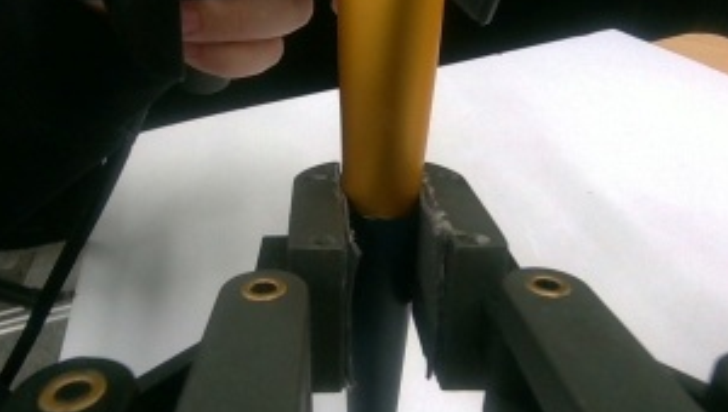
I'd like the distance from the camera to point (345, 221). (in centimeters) Somewhere near 8.4 centimeters.
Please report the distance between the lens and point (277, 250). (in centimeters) About 8.8 centimeters.
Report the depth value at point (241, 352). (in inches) It's about 2.3 inches away.
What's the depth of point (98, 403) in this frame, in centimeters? That's 5.4 centimeters.
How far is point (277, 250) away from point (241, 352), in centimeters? I'd say 3.1 centimeters.
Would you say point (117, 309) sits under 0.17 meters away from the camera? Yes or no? No
